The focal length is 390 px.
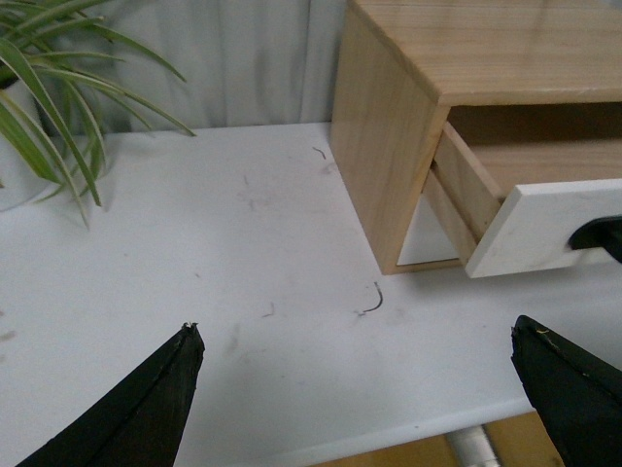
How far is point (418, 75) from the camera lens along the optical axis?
0.986 feet

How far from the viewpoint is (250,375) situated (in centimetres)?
33.7

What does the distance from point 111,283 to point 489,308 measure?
39.1cm

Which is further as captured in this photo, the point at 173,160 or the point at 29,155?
the point at 173,160

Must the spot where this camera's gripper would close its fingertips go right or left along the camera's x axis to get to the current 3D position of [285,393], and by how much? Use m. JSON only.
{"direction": "left", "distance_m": 0.031}

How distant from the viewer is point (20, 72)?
0.350 metres

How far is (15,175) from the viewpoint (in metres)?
0.433

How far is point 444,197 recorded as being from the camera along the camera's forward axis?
0.303 meters

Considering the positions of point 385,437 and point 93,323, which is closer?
point 385,437

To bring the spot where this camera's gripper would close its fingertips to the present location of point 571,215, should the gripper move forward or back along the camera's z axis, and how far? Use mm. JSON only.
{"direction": "forward", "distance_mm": 138}

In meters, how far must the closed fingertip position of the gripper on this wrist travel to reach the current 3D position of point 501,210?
0.175

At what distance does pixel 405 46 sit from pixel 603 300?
0.345 m

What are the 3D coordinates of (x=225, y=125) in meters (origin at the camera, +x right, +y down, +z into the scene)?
(-0.134, -0.177, 0.608)

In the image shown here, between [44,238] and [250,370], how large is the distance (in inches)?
11.11

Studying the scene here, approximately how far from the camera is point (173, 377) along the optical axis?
8.3 cm

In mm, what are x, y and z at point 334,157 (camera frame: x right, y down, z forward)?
(34, -119, 565)

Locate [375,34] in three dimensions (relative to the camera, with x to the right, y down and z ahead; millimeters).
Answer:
(63, -200, 377)

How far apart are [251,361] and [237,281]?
3.60 inches

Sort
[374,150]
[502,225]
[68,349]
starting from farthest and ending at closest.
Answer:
[374,150], [68,349], [502,225]

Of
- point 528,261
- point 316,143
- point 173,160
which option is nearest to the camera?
point 528,261

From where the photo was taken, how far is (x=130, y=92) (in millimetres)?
509

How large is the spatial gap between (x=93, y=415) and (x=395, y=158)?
1.082ft

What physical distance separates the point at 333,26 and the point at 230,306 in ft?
1.286

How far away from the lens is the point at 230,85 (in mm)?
559

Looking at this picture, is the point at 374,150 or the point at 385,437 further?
the point at 374,150

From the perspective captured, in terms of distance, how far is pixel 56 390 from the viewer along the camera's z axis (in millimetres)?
316

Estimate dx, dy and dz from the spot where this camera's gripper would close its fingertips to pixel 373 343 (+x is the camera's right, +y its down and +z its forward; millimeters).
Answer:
(50, 78, 265)
